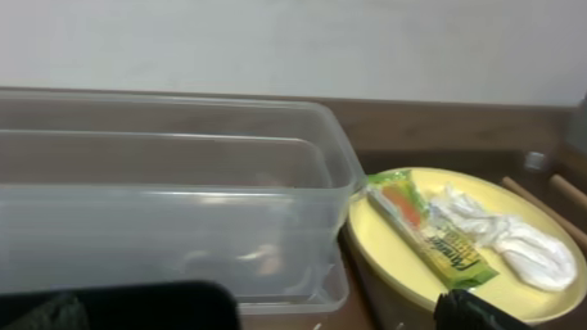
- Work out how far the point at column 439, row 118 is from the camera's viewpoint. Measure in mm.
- 607 mm.
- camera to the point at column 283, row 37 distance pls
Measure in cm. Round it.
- 57 cm.
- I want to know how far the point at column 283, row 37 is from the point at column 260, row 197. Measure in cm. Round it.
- 38 cm.
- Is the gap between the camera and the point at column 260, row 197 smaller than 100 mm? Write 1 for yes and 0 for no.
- 0
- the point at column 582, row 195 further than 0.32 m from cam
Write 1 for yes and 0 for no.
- 1
